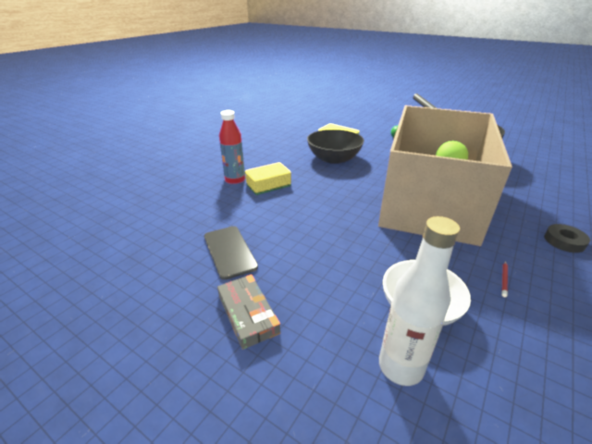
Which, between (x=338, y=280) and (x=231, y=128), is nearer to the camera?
(x=338, y=280)

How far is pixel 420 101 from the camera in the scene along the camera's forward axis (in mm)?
1100

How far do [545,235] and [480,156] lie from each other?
233mm

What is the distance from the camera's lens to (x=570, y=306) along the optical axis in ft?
1.80

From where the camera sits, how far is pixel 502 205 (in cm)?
79.5

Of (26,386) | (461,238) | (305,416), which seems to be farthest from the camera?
(461,238)

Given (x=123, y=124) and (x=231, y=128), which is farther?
(x=123, y=124)

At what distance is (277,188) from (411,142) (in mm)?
374

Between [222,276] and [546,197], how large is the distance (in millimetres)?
777

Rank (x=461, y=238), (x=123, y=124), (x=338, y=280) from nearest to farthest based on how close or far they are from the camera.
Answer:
(x=338, y=280), (x=461, y=238), (x=123, y=124)

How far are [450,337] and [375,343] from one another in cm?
11.3

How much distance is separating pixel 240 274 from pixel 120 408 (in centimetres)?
25.6

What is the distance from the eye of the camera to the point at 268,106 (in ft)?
4.68

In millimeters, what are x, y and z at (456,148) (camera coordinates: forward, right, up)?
(794, 370, 169)

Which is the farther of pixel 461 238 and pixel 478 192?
pixel 461 238

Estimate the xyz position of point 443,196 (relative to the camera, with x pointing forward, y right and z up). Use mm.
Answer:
(645, 276, 48)

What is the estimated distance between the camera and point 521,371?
45.7cm

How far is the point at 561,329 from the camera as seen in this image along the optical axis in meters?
0.51

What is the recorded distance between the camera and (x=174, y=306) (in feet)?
1.80

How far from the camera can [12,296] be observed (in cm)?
56.8

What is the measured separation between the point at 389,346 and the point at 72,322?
0.47 meters

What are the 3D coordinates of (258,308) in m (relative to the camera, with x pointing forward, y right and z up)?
(0.516, -0.056, -0.130)

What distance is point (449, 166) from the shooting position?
0.61 m
